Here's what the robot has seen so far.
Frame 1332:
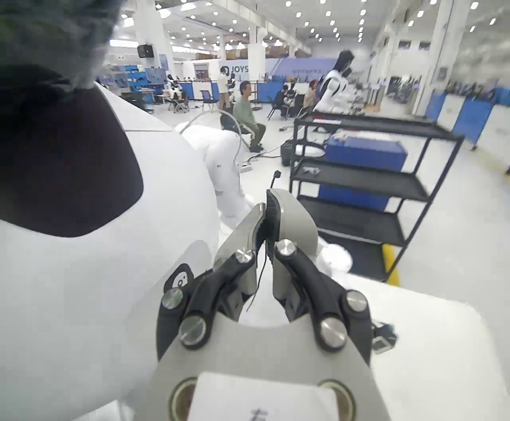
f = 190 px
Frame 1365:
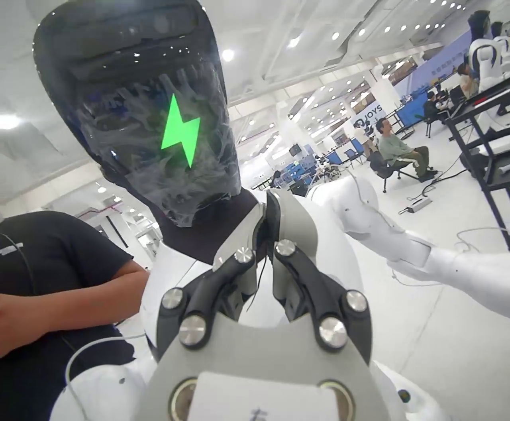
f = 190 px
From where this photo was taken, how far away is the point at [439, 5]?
17.7 feet
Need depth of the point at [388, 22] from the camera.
17.9 feet
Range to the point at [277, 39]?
14.8 feet
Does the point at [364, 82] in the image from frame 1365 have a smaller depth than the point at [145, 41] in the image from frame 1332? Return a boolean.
False
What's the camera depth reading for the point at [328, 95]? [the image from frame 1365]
22.6 feet
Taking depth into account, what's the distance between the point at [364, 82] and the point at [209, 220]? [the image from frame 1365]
28.9 feet
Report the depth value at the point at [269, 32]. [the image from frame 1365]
13.9 feet
